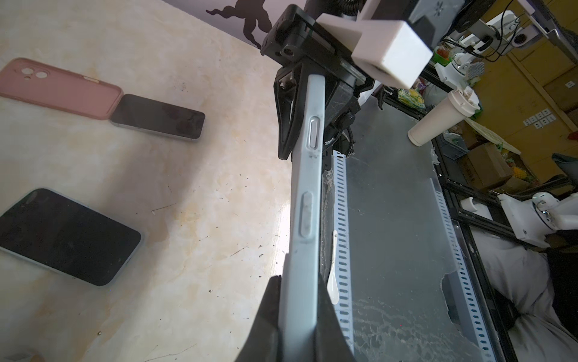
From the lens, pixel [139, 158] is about 34.6 cm away.
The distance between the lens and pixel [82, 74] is 37.2 cm.
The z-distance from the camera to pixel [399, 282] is 43.2 cm.
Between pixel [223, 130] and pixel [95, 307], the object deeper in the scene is pixel [223, 130].
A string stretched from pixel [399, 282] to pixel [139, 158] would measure 55.5 cm.
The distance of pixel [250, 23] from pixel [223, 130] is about 40.8 cm.
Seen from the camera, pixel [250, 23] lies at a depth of 64.2 cm.
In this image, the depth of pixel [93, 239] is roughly 26.8 cm.
